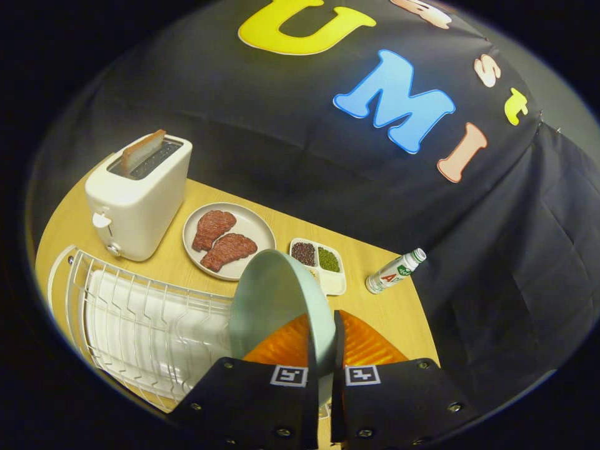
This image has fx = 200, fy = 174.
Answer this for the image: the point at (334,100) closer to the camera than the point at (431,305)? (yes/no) Yes.
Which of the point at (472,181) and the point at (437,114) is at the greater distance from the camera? The point at (472,181).
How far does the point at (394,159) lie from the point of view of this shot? 0.569 meters.
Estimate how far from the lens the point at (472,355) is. 0.517 meters.
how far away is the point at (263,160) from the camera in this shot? 0.556 meters.
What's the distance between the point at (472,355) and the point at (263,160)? 1.343 meters.
